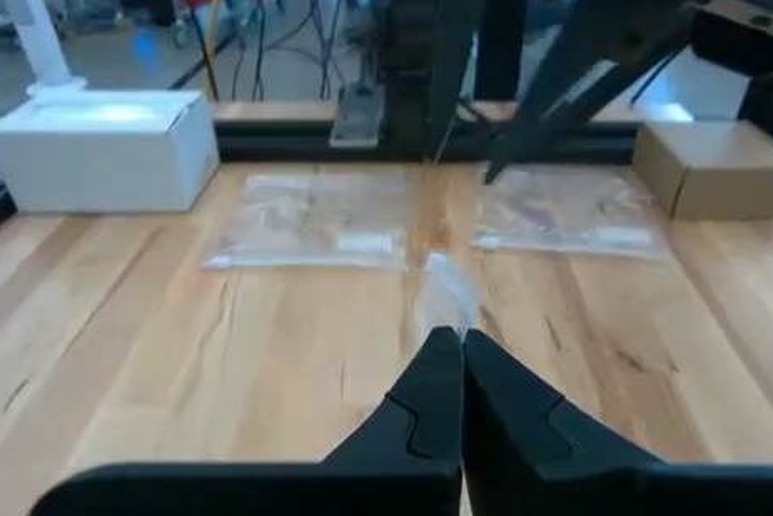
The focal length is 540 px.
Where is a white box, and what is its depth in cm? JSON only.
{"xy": [99, 151], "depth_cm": 45.2}
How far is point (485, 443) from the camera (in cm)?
7.9
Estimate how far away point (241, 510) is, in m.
0.035
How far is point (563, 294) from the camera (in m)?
0.401
